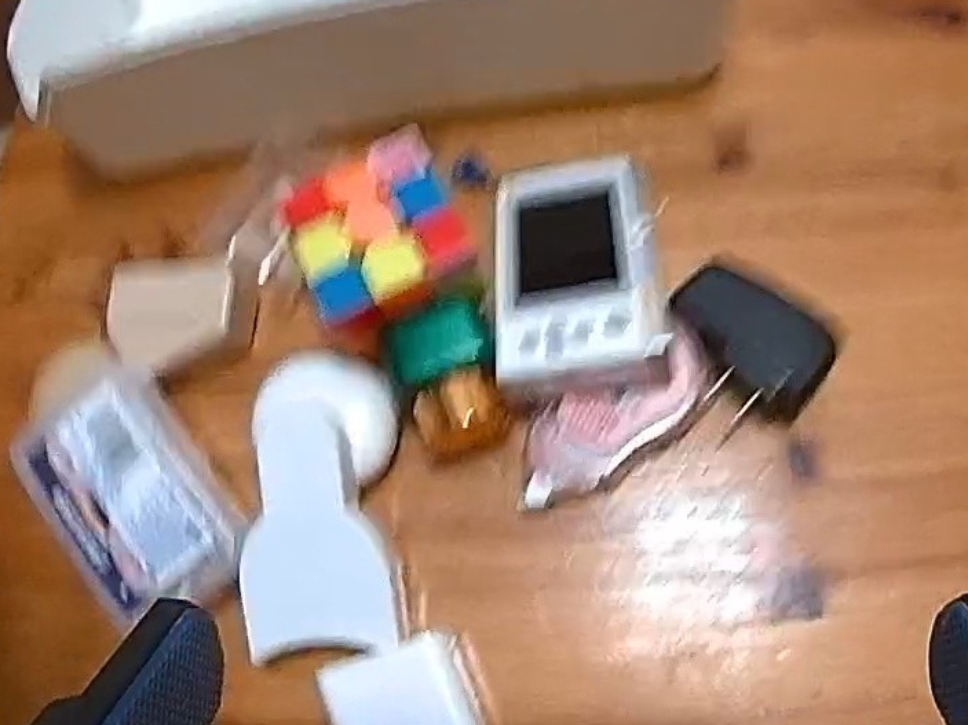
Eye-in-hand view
Operator: Picture this frame reflected across its horizontal center line. On which side of the white adapter, left or right, does the black charger land?
Robot: right
Operator: Seen from behind a backlit sign showing this photo, does the pink wrapper appear to the right or left of the colourful puzzle cube at (375, 241)?
Robot: left
Operator: Name the side of the white adapter where the pink wrapper is, left or right.
Robot: right
Operator: Moving sideways at a steady speed, the black charger would exit the picture slowest by heading which way, left or right?
Robot: left
